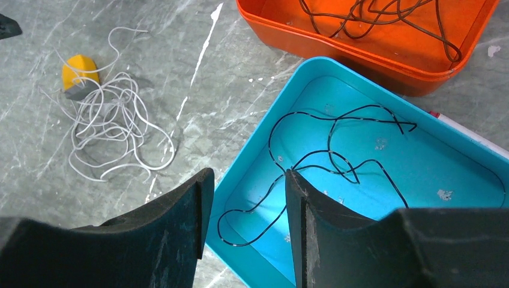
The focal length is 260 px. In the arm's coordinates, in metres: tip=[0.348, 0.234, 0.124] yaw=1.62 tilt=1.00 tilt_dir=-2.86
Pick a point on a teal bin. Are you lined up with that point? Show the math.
Teal bin: pixel (448, 172)
Spot straight below the gripper: (292, 171)
Gap right in the image ≈ 0.130 m
Gap up in the image ≈ 0.001 m
Image right, in the arm's axes = (cos(yaw), sin(yaw)) = (cos(1.62), sin(1.62)) = (-0.049, 0.999)
Image up, in the arm's axes = (-sin(yaw), cos(yaw)) = (-0.999, -0.049)
Move = gap right × image right + gap up × image up = 0.130 × (-0.049, 0.999) + 0.001 × (-0.999, -0.049) = (-0.007, 0.130) m
Goal = tip + move = (0.348, 0.234) + (-0.007, 0.130) = (0.341, 0.364) m
Distance to move = √((-0.007)² + 0.130²) = 0.130 m
Lined up (within 0.02 m)? 0.130 ≥ 0.02, so no
